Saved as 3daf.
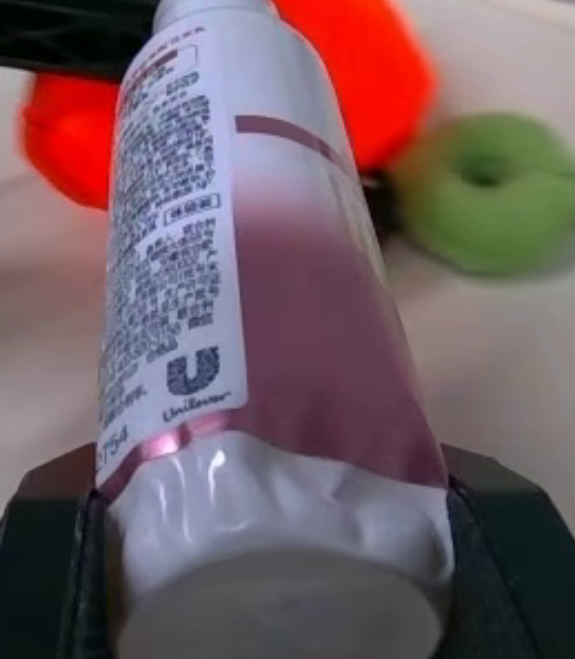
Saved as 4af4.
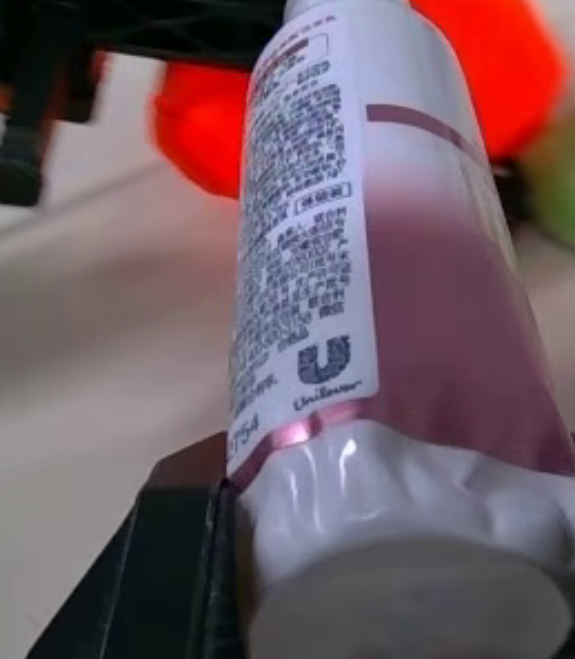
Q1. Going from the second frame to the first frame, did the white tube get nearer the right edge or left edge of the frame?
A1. Left edge.

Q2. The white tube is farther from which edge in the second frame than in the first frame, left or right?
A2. Left.

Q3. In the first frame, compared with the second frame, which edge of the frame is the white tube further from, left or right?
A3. Right.

